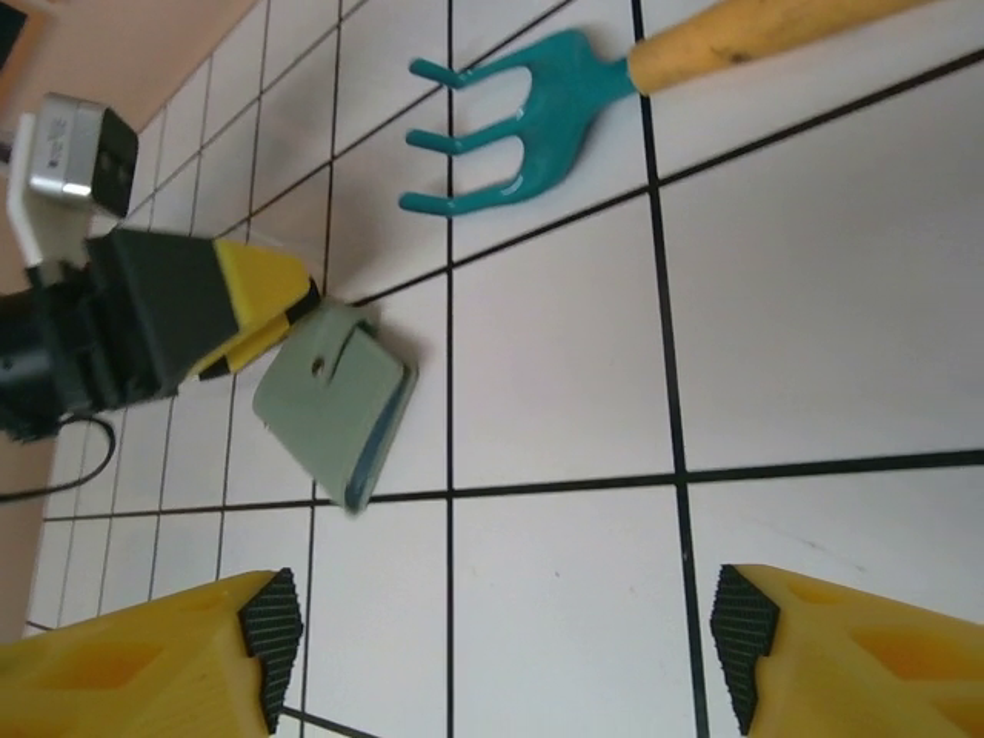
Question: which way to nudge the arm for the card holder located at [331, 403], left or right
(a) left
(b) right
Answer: (a) left

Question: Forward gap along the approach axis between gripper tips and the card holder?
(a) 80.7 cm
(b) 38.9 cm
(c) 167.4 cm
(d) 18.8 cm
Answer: (d) 18.8 cm

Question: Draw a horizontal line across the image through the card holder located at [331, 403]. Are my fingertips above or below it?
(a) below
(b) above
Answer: (a) below

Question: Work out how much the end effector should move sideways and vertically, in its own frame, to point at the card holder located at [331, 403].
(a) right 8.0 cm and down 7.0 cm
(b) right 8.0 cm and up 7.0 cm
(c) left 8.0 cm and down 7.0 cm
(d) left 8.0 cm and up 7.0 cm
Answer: (c) left 8.0 cm and down 7.0 cm

